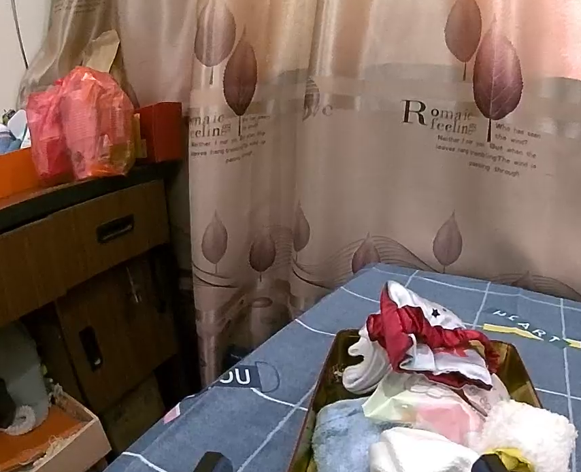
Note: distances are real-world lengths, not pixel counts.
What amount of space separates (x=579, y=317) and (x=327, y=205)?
45.0 centimetres

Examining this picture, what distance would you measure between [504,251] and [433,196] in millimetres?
146

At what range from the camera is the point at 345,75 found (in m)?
0.655

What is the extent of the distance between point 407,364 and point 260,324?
2.118ft

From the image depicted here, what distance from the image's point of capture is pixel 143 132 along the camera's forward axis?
33.30 inches

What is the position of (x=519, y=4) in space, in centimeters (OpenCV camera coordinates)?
(31.9, -38.4, 50.3)

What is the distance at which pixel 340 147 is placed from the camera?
692mm

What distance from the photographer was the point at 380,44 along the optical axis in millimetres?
635

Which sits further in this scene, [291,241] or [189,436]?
[291,241]

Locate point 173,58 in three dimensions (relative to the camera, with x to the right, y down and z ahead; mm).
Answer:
(-272, -416, 872)

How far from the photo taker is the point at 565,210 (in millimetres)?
541

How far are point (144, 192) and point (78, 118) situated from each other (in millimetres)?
216

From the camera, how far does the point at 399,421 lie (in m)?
0.239

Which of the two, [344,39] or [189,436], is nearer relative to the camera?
[189,436]

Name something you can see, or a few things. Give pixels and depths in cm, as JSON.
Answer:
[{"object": "light blue towel", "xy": [352, 466], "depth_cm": 22.0}, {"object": "red-and-white ruffled garment", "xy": [426, 337], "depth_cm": 27.0}, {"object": "wooden desk", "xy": [18, 269], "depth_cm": 58.5}, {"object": "leaf-print curtain", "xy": [426, 113], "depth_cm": 63.5}, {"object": "fluffy white sock", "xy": [539, 436], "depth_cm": 17.9}, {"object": "red plastic bag", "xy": [83, 123], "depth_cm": 72.4}]

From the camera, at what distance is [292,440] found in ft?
0.994

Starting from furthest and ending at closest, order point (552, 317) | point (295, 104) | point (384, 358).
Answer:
point (295, 104), point (552, 317), point (384, 358)

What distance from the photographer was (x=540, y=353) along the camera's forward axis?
1.362 feet
